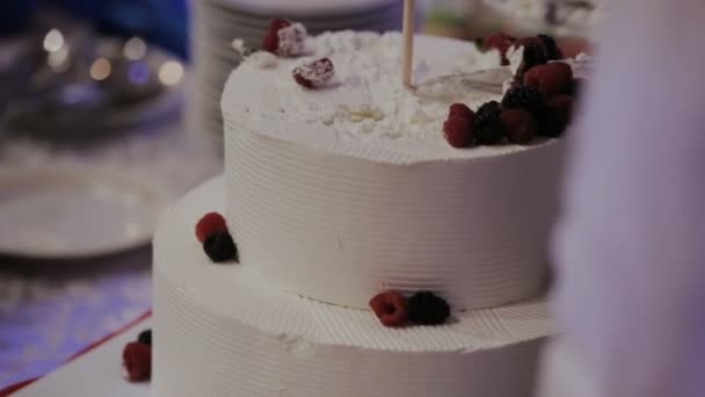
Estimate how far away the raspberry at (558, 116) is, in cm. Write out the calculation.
Edges: (563, 94), (551, 137)
Actual span ≈ 2.5 cm
Span in pixels = √((563 − 551)² + (137 − 94)²) = 45 px
Focal length ≈ 1860 px
Distance = focal length × actual span / span in pixels = 1860 × 2.5 / 45 = 103.3 cm
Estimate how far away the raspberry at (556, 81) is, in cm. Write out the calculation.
Edges: (554, 61), (554, 95)
Actual span ≈ 1.9 cm
Span in pixels = 95 − 61 = 34 px
Distance = focal length × actual span / span in pixels = 1860 × 1.9 / 34 = 103.9 cm
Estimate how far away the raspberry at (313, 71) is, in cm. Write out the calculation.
Edges: (292, 73), (334, 73)
Actual span ≈ 2.5 cm
Span in pixels = 334 − 292 = 42 px
Distance = focal length × actual span / span in pixels = 1860 × 2.5 / 42 = 110.7 cm
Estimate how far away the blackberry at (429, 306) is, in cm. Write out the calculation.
Edges: (408, 308), (450, 308)
Actual span ≈ 2.3 cm
Span in pixels = 450 − 408 = 42 px
Distance = focal length × actual span / span in pixels = 1860 × 2.3 / 42 = 101.9 cm
